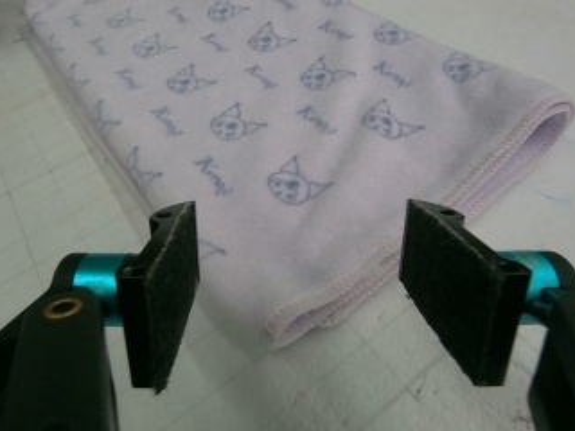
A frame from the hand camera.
Prompt: Please determine whether pixel column 468, row 191 is closer to the camera than pixel column 536, row 148.
Response: Yes

Prompt: Could you estimate how far pixel column 214, row 397 is from the camera in inches? Reply in plain English.
Response: Approximately 5.3 in.

Prompt: Work out how far pixel column 406, row 331 is from the camera's viewpoint. (Unit: inches) Reply in plain English.
Response: Estimated at 5.8 in.

Prompt: Pixel column 27, row 234 — depth in inches? Reply in plain English.
Response: Roughly 7.2 in from the viewpoint.

Prompt: Estimate the camera's range to pixel column 168, row 390. (Unit: inches) Reply in plain English.
Response: Looks like 5.4 in.

Prompt: Determine the distance from pixel column 168, row 390 to pixel column 536, row 148. (Unit: inches) Reply in plain English.
Response: Roughly 7.9 in.

Prompt: How far does the camera sit from pixel column 329, row 214 in inches? Reply in plain English.
Response: The depth is 6.9 in.

Prompt: Pixel column 468, row 191 from pixel column 27, row 234, distance in inches? Reply in plain English.
Response: About 8.1 in apart.

